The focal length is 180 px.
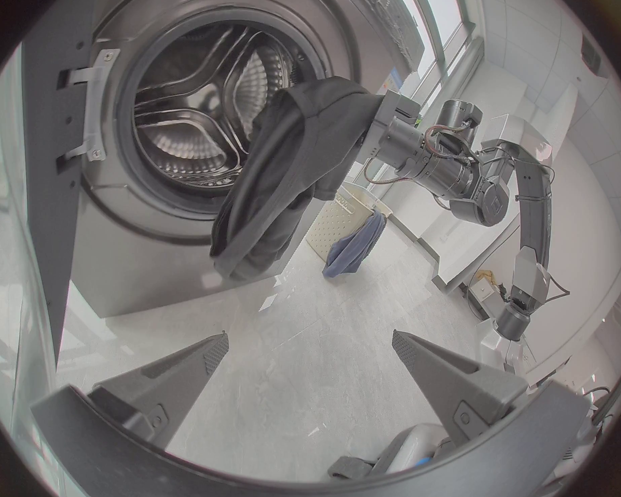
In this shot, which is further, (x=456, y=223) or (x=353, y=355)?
(x=456, y=223)

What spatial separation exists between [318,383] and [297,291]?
1.008ft

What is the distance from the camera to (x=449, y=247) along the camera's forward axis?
213.3 centimetres

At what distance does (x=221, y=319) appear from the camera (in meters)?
0.397

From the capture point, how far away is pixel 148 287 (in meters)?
0.273

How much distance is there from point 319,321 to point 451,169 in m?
0.530

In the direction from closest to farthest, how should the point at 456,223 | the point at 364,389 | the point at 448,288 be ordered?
1. the point at 364,389
2. the point at 448,288
3. the point at 456,223

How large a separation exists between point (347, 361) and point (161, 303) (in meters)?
0.536

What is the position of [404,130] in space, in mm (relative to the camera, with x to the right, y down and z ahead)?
(99, -122, 148)

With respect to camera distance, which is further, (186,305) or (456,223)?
(456,223)

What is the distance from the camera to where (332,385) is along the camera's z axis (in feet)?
1.283

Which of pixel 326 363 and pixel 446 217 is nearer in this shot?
pixel 326 363

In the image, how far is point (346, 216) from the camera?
2.244 feet

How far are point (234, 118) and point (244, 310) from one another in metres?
0.546

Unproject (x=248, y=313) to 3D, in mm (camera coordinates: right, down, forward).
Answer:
(-170, 180, 448)

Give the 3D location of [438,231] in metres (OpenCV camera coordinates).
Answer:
(1.834, -0.238, 2.176)

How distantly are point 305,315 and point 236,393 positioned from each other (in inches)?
12.08

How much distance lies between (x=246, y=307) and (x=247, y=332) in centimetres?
7.5

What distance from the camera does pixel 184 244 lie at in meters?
0.280

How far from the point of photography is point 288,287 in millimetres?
600

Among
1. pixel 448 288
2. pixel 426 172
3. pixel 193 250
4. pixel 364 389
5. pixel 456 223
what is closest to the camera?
pixel 426 172

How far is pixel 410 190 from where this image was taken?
207.4 cm

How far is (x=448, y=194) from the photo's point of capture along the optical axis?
0.560 feet
